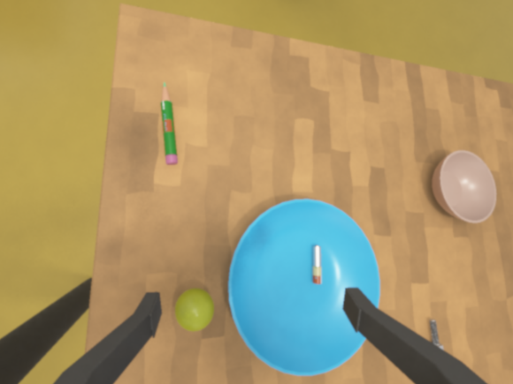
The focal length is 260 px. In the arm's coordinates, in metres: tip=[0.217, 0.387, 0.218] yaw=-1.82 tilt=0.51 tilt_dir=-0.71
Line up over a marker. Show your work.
Marker: at (168, 128)
Spot straight below the gripper: (209, 262)
Error right in the picture ≈ -0.048 m
Error up in the picture ≈ 0.153 m
Picture right, in the arm's axes = (cos(yaw), sin(yaw)) = (cos(-1.82), sin(-1.82)) = (-0.247, -0.969)
Picture up, in the arm's axes = (-sin(yaw), cos(yaw)) = (0.969, -0.247)
Move = error right × picture right + error up × picture up = -0.048 × (-0.247, -0.969) + 0.153 × (0.969, -0.247) = (0.160, 0.009) m
Goal = tip + move = (0.217, 0.387) + (0.160, 0.009) = (0.377, 0.396) m
Distance to move = √(0.160² + 0.009²) = 0.160 m
Lined up already (within 0.02 m)? 0.160 ≥ 0.02, so no
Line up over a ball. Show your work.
Ball: at (194, 309)
Spot straight below the gripper: (209, 262)
Error right in the picture ≈ -0.021 m
Error up in the picture ≈ -0.036 m
Picture right, in the arm's axes = (cos(yaw), sin(yaw)) = (cos(-1.82), sin(-1.82)) = (-0.247, -0.969)
Picture up, in the arm's axes = (-sin(yaw), cos(yaw)) = (0.969, -0.247)
Move = error right × picture right + error up × picture up = -0.021 × (-0.247, -0.969) + (-0.036) × (0.969, -0.247) = (-0.030, 0.029) m
Goal = tip + move = (0.217, 0.387) + (-0.030, 0.029) = (0.187, 0.416) m
Distance to move = √((-0.030)² + 0.029²) = 0.042 m
Lined up already (within 0.02 m)? 0.042 ≥ 0.02, so no
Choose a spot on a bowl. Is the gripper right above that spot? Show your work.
Bowl: at (287, 293)
Spot straight below the gripper: (209, 262)
Error right in the picture ≈ 0.095 m
Error up in the picture ≈ -0.039 m
Picture right, in the arm's axes = (cos(yaw), sin(yaw)) = (cos(-1.82), sin(-1.82)) = (-0.247, -0.969)
Picture up, in the arm's axes = (-sin(yaw), cos(yaw)) = (0.969, -0.247)
Move = error right × picture right + error up × picture up = 0.095 × (-0.247, -0.969) + (-0.039) × (0.969, -0.247) = (-0.061, -0.082) m
Goal = tip + move = (0.217, 0.387) + (-0.061, -0.082) = (0.156, 0.305) m
Distance to move = √((-0.061)² + (-0.082)²) = 0.102 m
Lined up (within 0.02 m)? 0.102 ≥ 0.02, so no
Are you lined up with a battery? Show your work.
Battery: at (317, 265)
Spot straight below the gripper: (209, 262)
Error right in the picture ≈ 0.130 m
Error up in the picture ≈ -0.007 m
Picture right, in the arm's axes = (cos(yaw), sin(yaw)) = (cos(-1.82), sin(-1.82)) = (-0.247, -0.969)
Picture up, in the arm's axes = (-sin(yaw), cos(yaw)) = (0.969, -0.247)
Move = error right × picture right + error up × picture up = 0.130 × (-0.247, -0.969) + (-0.007) × (0.969, -0.247) = (-0.039, -0.124) m
Goal = tip + move = (0.217, 0.387) + (-0.039, -0.124) = (0.178, 0.263) m
Distance to move = √((-0.039)² + (-0.124)²) = 0.130 m
Lined up (within 0.02 m)? 0.130 ≥ 0.02, so no
